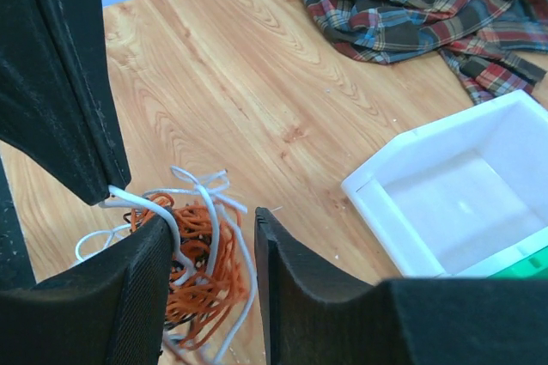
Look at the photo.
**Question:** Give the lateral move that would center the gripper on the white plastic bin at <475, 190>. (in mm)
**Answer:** 249 millimetres to the right

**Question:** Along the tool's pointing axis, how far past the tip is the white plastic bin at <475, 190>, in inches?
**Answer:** 5.5 inches

